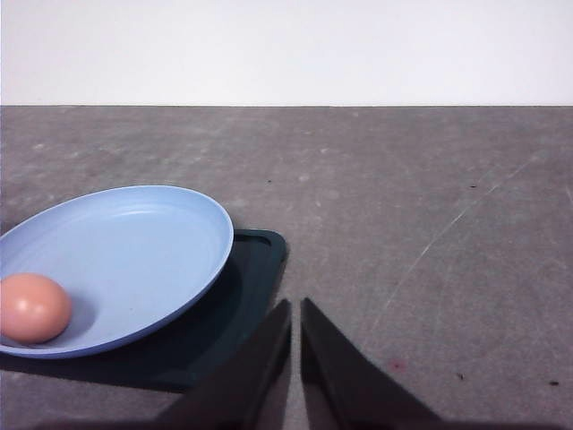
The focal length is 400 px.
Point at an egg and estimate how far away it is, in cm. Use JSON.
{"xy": [33, 307], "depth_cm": 25.6}
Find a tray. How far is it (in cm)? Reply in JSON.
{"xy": [243, 305], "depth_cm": 29.7}
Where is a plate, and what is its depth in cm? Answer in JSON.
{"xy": [144, 246], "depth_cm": 35.6}
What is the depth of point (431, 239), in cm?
36.2
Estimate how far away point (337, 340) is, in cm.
9.4
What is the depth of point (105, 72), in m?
0.726
